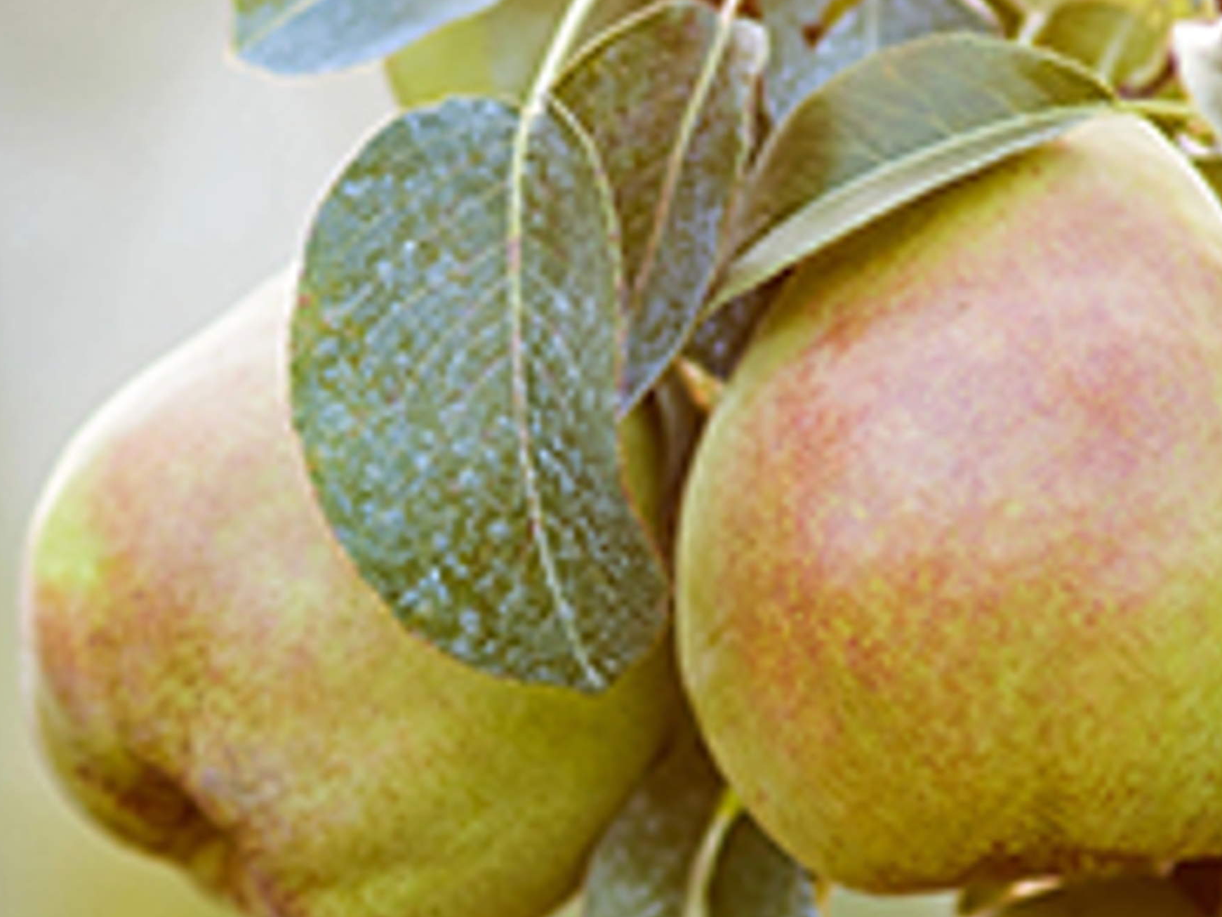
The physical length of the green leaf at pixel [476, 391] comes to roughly 5.8 cm.
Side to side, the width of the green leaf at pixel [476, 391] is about 3.3 cm.
